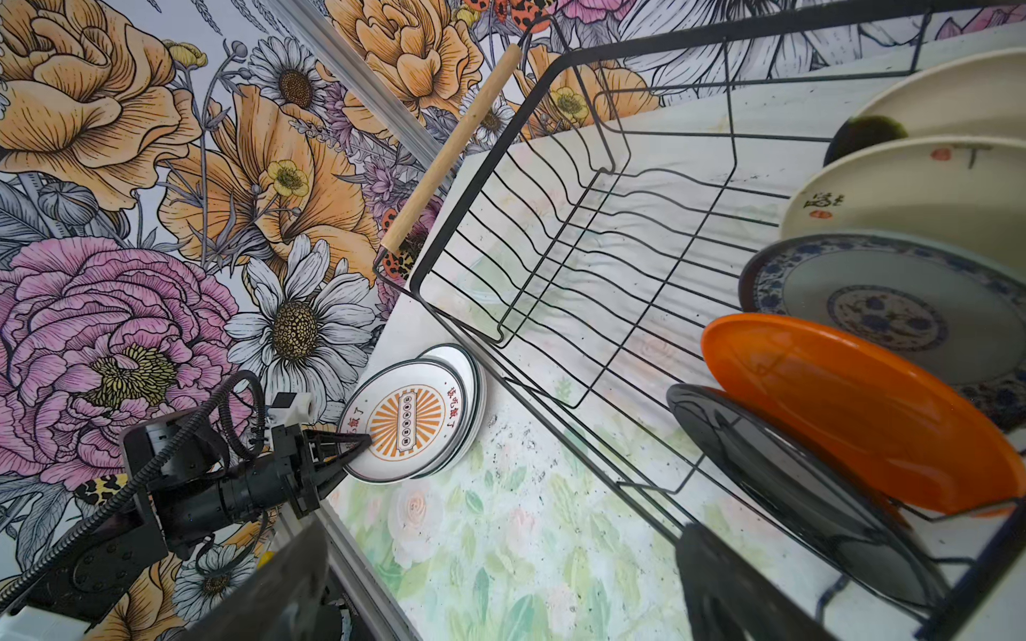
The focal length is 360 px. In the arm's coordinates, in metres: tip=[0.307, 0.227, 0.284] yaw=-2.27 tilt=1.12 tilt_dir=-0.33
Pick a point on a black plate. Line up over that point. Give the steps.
Black plate: pixel (814, 508)
Spot straight below the gripper: (708, 555)
Gap right in the image ~ 0.076 m
Gap up in the image ~ 0.020 m
Image right, in the arm's axes = (cos(yaw), sin(yaw)) = (cos(-2.27), sin(-2.27)) = (-0.644, -0.765)
Image up, in the arm's axes = (-sin(yaw), cos(yaw)) = (0.765, -0.644)
Move = gap right * image right + gap up * image up = 0.076 * (-0.644, -0.765) + 0.020 * (0.765, -0.644) = (-0.034, -0.071) m
Target = tip + move = (0.307, 0.227) + (-0.034, -0.071) = (0.273, 0.156) m
Length of the move = sqrt((-0.034)**2 + (-0.071)**2) = 0.079 m
Lined up already (within 0.02 m)? 0.079 >= 0.02, so no
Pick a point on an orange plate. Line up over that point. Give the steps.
Orange plate: pixel (846, 395)
Spot straight below the gripper: (708, 555)
Gap right in the image ~ 0.108 m
Gap up in the image ~ 0.072 m
Image right, in the arm's axes = (cos(yaw), sin(yaw)) = (cos(-2.27), sin(-2.27)) = (-0.644, -0.765)
Image up, in the arm's axes = (-sin(yaw), cos(yaw)) = (0.765, -0.644)
Move = gap right * image right + gap up * image up = 0.108 * (-0.644, -0.765) + 0.072 * (0.765, -0.644) = (-0.014, -0.129) m
Target = tip + move = (0.307, 0.227) + (-0.014, -0.129) = (0.293, 0.098) m
Length of the move = sqrt((-0.014)**2 + (-0.129)**2) = 0.130 m
Lined up already (within 0.02 m)? 0.130 >= 0.02, so no
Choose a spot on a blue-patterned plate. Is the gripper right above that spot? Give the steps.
Blue-patterned plate: pixel (917, 297)
Spot straight below the gripper: (708, 555)
Gap right in the image ~ 0.152 m
Gap up in the image ~ 0.111 m
Image right, in the arm's axes = (cos(yaw), sin(yaw)) = (cos(-2.27), sin(-2.27)) = (-0.644, -0.765)
Image up, in the arm's axes = (-sin(yaw), cos(yaw)) = (0.765, -0.644)
Move = gap right * image right + gap up * image up = 0.152 * (-0.644, -0.765) + 0.111 * (0.765, -0.644) = (-0.013, -0.188) m
Target = tip + move = (0.307, 0.227) + (-0.013, -0.188) = (0.294, 0.039) m
Length of the move = sqrt((-0.013)**2 + (-0.188)**2) = 0.188 m
Lined up (within 0.02 m)? 0.188 >= 0.02, so no
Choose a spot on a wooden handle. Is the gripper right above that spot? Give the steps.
Wooden handle: pixel (507, 63)
Spot straight below the gripper: (708, 555)
Gap right in the image ~ -0.044 m
Gap up in the image ~ 0.435 m
Image right, in the arm's axes = (cos(yaw), sin(yaw)) = (cos(-2.27), sin(-2.27)) = (-0.644, -0.765)
Image up, in the arm's axes = (-sin(yaw), cos(yaw)) = (0.765, -0.644)
Move = gap right * image right + gap up * image up = -0.044 * (-0.644, -0.765) + 0.435 * (0.765, -0.644) = (0.361, -0.246) m
Target = tip + move = (0.307, 0.227) + (0.361, -0.246) = (0.668, -0.019) m
Length of the move = sqrt(0.361**2 + (-0.246)**2) = 0.437 m
Lined up (within 0.02 m)? 0.437 >= 0.02, so no
